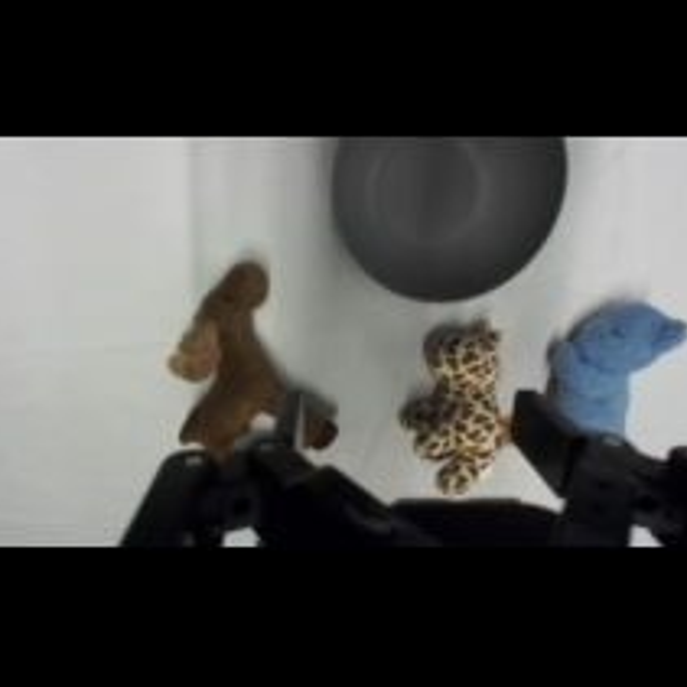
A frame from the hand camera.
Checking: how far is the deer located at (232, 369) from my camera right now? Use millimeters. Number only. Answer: 355
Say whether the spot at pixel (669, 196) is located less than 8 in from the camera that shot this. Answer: No.
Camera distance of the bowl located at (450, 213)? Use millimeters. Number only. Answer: 358
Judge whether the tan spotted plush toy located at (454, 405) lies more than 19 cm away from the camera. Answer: Yes.
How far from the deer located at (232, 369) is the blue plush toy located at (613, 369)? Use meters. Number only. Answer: 0.342
